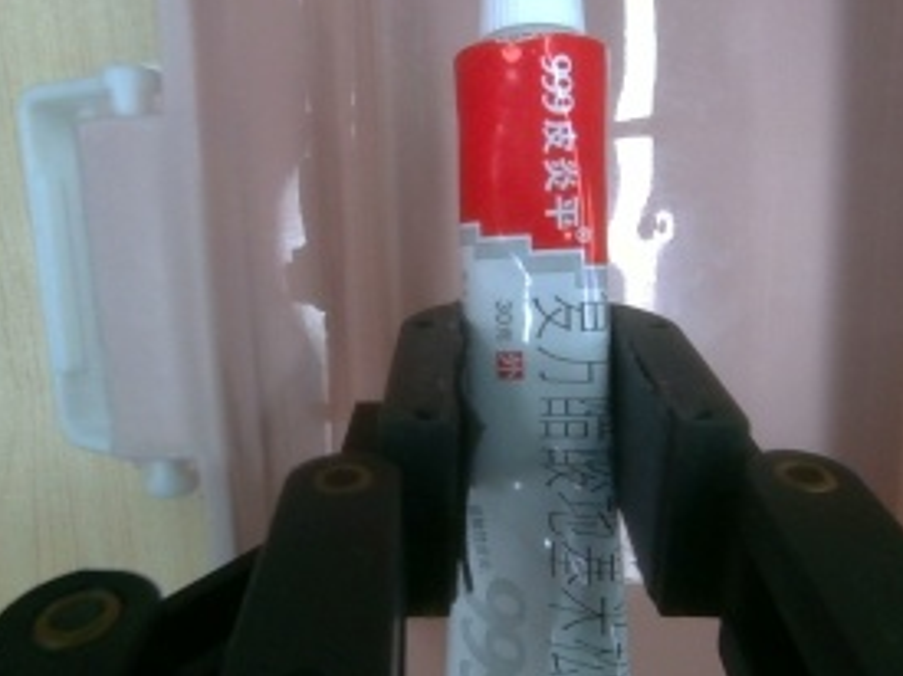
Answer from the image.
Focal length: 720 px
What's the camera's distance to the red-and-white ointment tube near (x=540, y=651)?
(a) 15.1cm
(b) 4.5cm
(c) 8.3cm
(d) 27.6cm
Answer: (c) 8.3cm
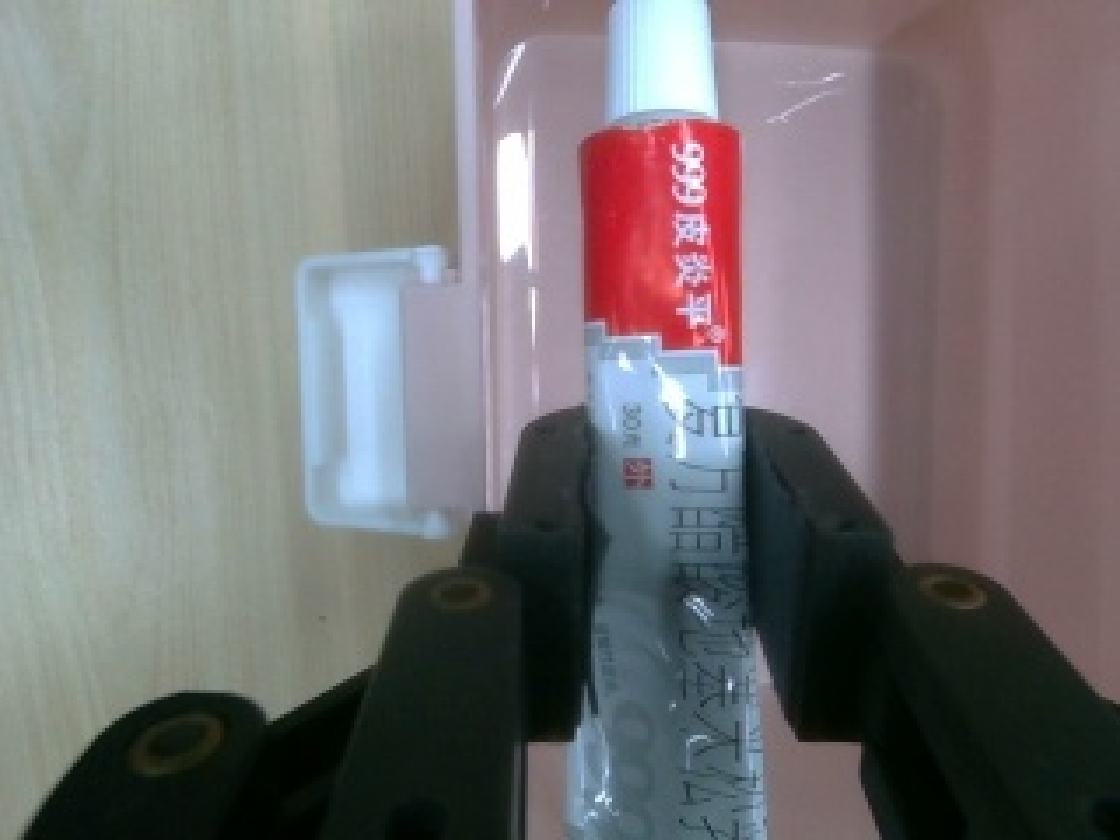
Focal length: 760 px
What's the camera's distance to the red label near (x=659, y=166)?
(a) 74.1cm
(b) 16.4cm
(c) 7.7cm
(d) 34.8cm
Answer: (c) 7.7cm
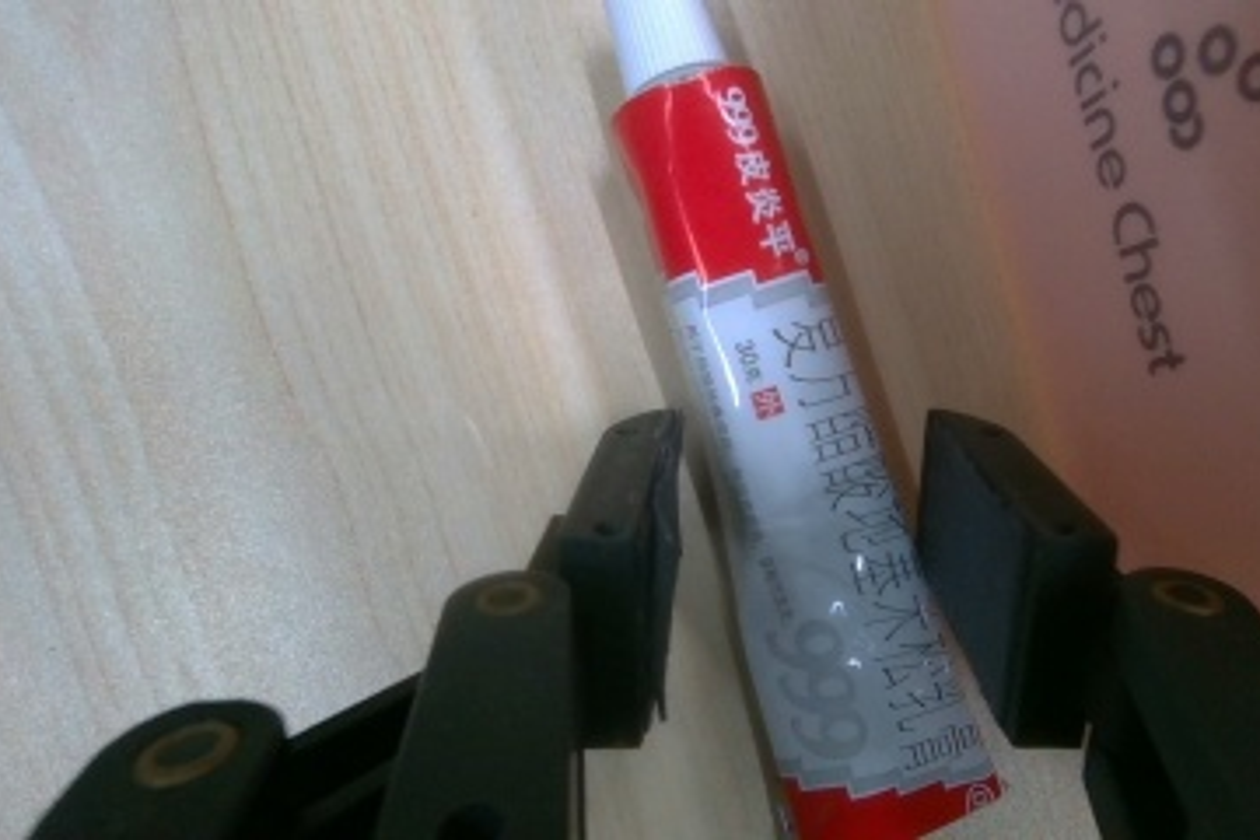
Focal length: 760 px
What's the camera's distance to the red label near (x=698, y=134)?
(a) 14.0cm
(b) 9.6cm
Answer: (b) 9.6cm
